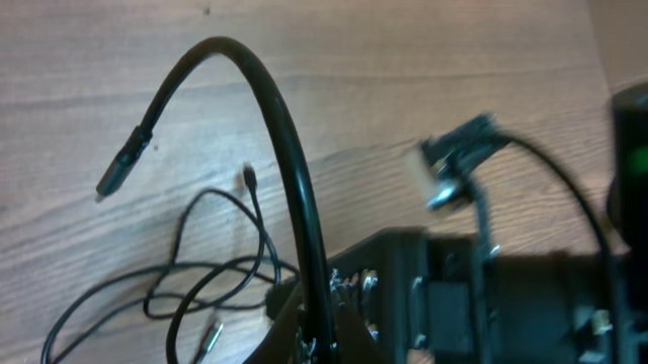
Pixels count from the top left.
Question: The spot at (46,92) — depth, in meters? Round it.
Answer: 0.31 meters

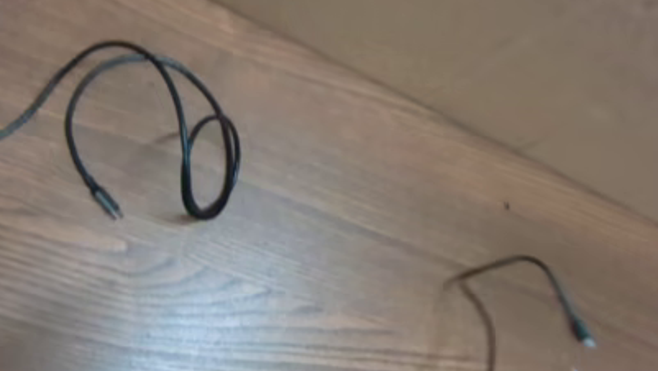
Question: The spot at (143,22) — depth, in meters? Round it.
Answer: 0.49 meters

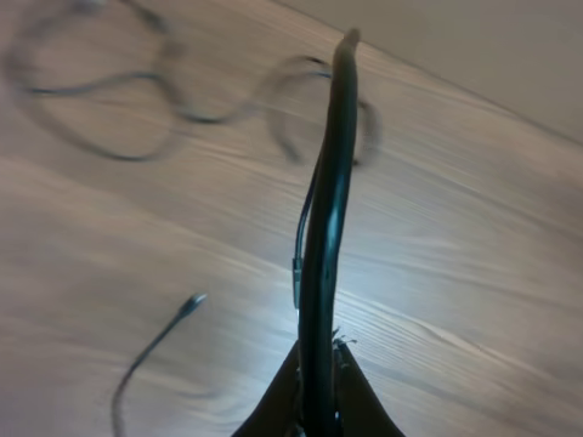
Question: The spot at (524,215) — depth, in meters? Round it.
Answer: 0.57 meters

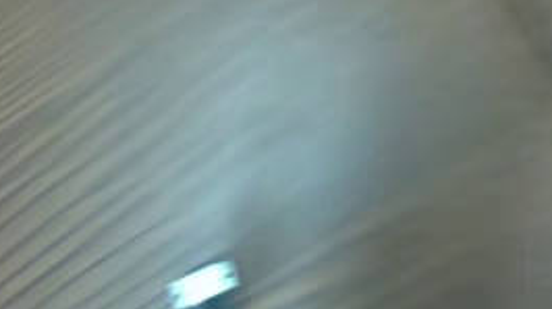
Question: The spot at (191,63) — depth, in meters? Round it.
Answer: 0.30 meters

